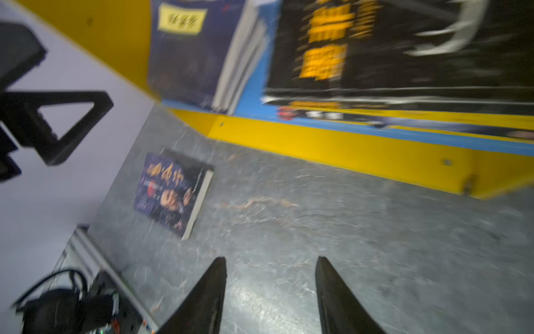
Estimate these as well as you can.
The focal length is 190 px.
Measured against the claw, the dark portrait book located at (175,179) lies left.
To be level with the dark portrait book located at (175,179), the gripper must still advance thirteen inches.
